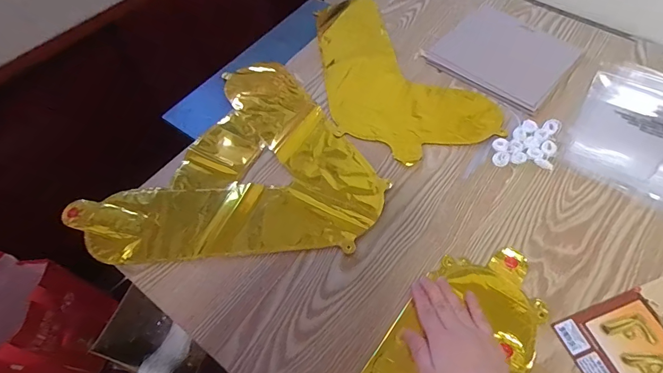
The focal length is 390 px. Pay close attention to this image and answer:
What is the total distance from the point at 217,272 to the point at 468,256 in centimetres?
30.6

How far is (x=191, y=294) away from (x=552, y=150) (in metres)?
0.514

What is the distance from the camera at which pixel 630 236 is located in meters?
0.486

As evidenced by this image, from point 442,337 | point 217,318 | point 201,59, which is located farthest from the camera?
point 201,59

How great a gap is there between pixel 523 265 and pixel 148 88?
905 millimetres

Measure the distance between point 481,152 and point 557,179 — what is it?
10.5 cm

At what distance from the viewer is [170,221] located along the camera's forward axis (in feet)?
1.658

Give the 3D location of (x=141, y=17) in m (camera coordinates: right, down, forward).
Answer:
(-0.423, -0.376, 0.875)

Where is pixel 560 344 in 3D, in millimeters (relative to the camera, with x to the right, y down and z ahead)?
(245, 169, 422)

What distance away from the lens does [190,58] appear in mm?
1027

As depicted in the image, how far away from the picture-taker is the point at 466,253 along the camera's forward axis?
48.0 centimetres

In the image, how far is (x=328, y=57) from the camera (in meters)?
0.673

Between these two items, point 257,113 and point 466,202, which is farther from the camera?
point 257,113

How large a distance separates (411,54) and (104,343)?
36.15 inches

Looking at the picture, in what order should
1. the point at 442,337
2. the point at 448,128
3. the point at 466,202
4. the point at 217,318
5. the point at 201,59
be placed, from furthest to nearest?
the point at 201,59, the point at 448,128, the point at 466,202, the point at 217,318, the point at 442,337

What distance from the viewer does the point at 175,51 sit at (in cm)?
97.7

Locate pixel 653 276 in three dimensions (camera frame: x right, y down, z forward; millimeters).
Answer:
(374, 105, 458)

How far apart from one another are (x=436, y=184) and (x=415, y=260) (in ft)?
0.384

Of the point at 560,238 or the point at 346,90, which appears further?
the point at 346,90

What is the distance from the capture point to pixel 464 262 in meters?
0.473

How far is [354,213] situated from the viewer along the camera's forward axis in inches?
20.21

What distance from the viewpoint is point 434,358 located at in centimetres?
39.4

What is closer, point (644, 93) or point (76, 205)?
point (76, 205)
